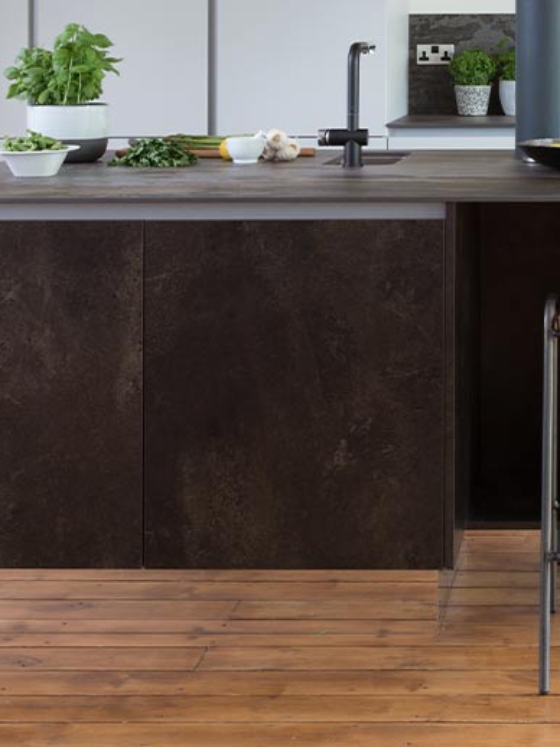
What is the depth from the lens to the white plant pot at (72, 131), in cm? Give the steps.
Edges: (26, 130), (108, 130)
Actual span across the view ≈ 20.7 cm
Span in the image = 108 - 26 = 82 px
Focal length ≈ 1720 px
Depth = focal length · actual span / span in the image = 1720 · 20.7 / 82 = 434.2 cm
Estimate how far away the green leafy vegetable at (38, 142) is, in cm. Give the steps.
Edges: (1, 146), (68, 147)
Actual span across the view ≈ 15.5 cm
Span in the image = √((68 - 1)² + (147 - 146)²) = 67 px
Depth = focal length · actual span / span in the image = 1720 · 15.5 / 67 = 397.9 cm
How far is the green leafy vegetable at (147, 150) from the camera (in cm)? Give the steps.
Edges: (110, 160), (197, 159)
Actual span across the view ≈ 22.0 cm
Span in the image = √((197 - 110)² + (160 - 159)²) = 87 px
Depth = focal length · actual span / span in the image = 1720 · 22.0 / 87 = 434.9 cm
